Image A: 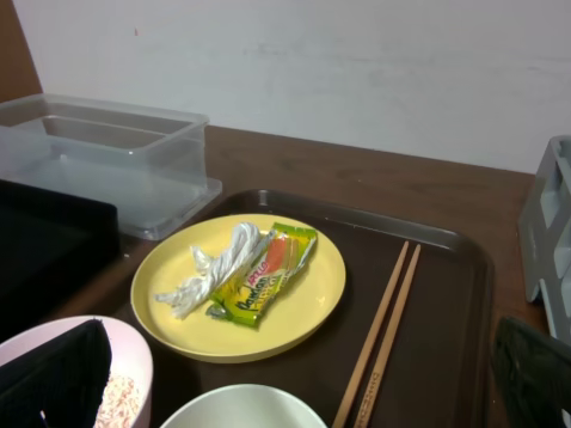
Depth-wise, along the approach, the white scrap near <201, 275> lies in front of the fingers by 231 millimeters.
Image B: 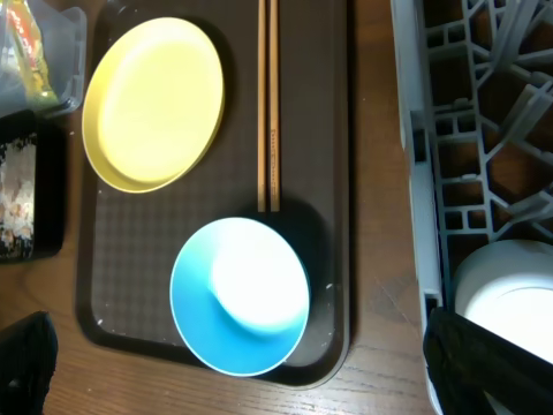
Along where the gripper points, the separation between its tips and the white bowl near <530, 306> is 59 millimeters.
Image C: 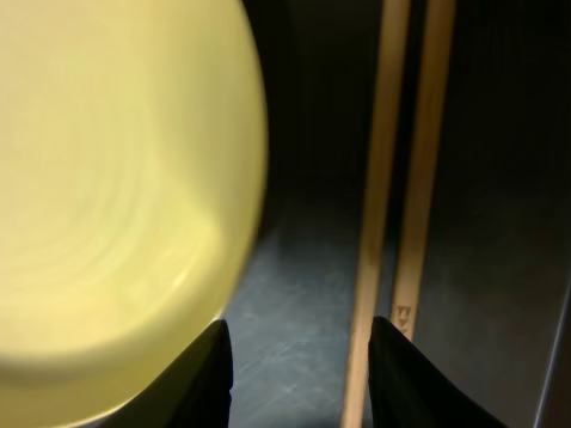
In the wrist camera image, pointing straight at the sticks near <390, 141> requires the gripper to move up.
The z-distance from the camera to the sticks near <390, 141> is 115 millimeters.
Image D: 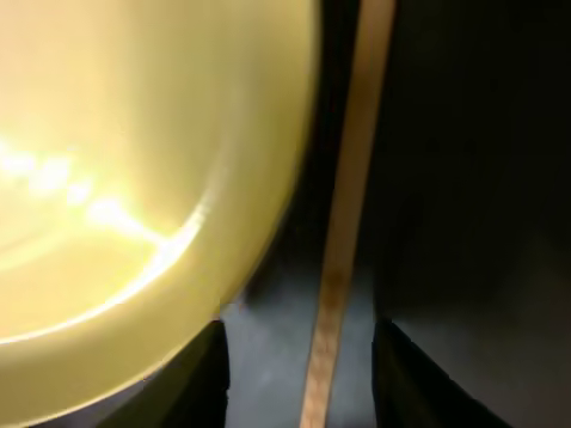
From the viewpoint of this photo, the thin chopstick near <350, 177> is 93 millimeters away.
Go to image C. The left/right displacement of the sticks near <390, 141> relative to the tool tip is 29 millimeters right.
